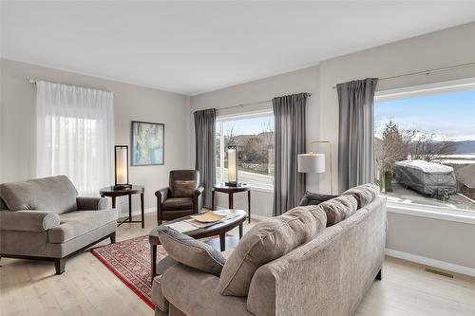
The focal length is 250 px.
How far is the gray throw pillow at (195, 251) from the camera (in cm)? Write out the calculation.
Edge pixels: (158, 236), (225, 263)
True size: about 39.8 cm
Size in the image = sqrt((225 - 158)^2 + (263 - 236)^2) = 72 px
Distance from the camera = focal length * true size / size in the image = 250 * 39.8 / 72 = 138.2 cm
